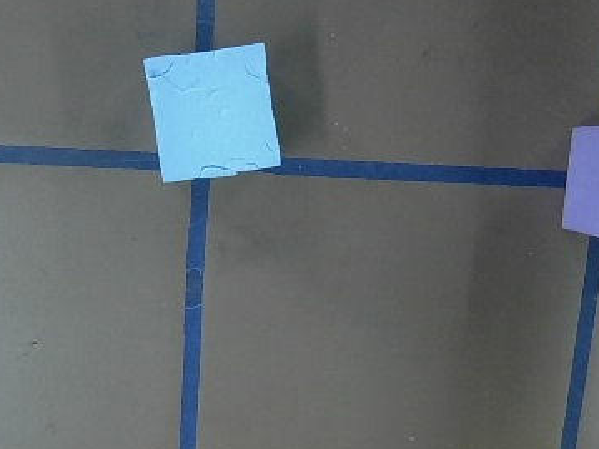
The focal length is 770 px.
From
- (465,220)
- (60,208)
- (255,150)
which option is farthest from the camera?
(465,220)

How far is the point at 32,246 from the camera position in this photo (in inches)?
16.94

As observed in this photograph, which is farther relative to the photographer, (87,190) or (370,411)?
(370,411)

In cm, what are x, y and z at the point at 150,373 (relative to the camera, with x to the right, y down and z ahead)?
(-8.8, 8.8, 44.7)

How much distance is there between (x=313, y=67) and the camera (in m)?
0.443

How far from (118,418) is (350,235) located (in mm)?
175

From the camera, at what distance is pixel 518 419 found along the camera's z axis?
482 mm

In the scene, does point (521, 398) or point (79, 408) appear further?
point (521, 398)

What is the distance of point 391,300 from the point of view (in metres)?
0.463

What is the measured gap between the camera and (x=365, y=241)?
45.7cm

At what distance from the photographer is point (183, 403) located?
45.1 cm

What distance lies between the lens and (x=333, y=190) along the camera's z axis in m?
0.452

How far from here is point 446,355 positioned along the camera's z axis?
471 mm

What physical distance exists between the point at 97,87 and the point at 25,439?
0.691 feet

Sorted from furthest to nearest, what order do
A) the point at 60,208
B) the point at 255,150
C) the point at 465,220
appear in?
the point at 465,220, the point at 60,208, the point at 255,150

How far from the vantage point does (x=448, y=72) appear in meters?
0.454

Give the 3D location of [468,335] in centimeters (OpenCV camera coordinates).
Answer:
(10.1, 6.7, 47.2)

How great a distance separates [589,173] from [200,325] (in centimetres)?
23.2

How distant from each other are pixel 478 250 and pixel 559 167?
2.60 inches

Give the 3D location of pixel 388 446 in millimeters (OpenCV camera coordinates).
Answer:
(54, 136, 472)

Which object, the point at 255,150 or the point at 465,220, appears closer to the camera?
the point at 255,150

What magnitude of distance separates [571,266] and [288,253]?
16.9cm
